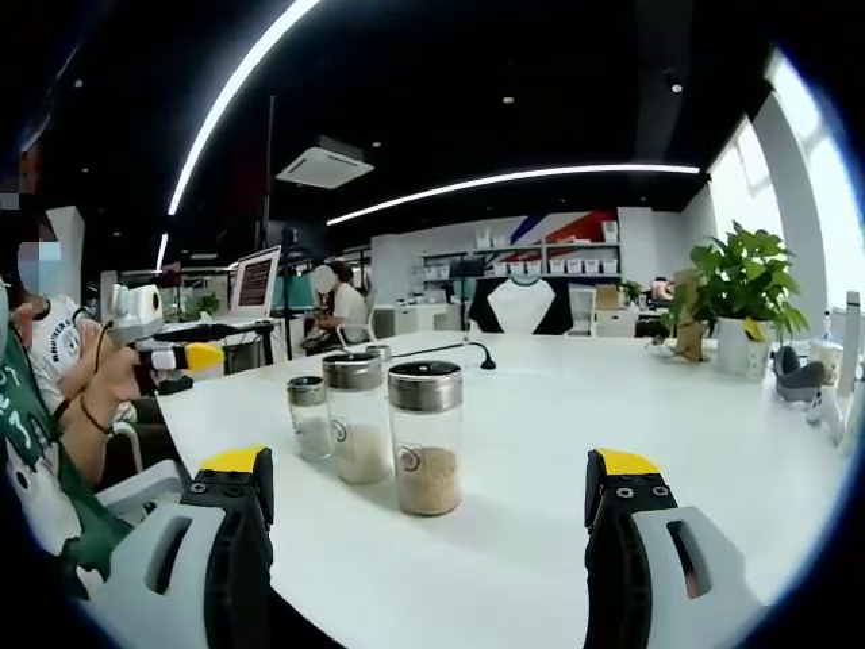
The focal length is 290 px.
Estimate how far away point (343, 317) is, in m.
2.37
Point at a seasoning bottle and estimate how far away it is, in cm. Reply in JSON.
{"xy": [425, 388], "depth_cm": 17.9}
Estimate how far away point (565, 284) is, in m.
1.14
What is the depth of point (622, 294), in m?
2.58
